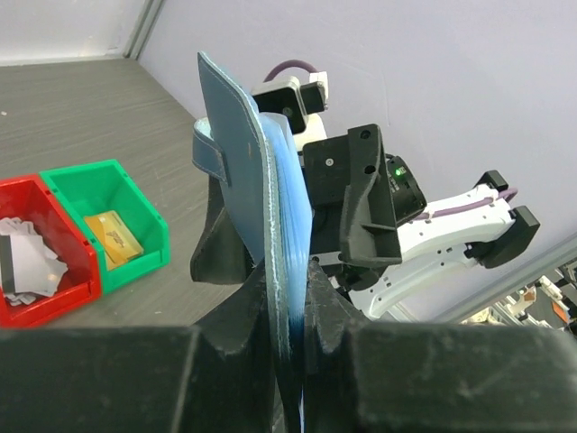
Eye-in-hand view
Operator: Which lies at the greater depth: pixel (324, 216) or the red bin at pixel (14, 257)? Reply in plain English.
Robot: Comparing the red bin at pixel (14, 257) and pixel (324, 216), the more distant object is the red bin at pixel (14, 257).
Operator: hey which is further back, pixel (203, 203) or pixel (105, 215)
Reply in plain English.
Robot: Comparing pixel (203, 203) with pixel (105, 215), the object at greater depth is pixel (203, 203).
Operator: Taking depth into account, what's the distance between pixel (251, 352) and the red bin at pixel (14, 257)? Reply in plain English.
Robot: Taking depth into account, pixel (251, 352) and the red bin at pixel (14, 257) are 21.0in apart.
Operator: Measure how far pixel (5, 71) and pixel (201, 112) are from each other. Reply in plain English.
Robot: Taking depth into account, pixel (5, 71) and pixel (201, 112) are 15.7in apart.
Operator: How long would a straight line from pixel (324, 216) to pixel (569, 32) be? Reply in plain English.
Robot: distance from pixel (324, 216) to pixel (569, 32) is roughly 25.0in
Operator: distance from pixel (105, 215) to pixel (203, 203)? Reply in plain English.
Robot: Straight-line distance, pixel (105, 215) to pixel (203, 203): 8.5in.
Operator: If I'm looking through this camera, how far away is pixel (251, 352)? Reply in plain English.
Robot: The depth at pixel (251, 352) is 2.8in.
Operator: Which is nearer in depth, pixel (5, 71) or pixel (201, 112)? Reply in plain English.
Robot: In this photo, of pixel (5, 71) and pixel (201, 112), the one closer to the camera is pixel (5, 71).
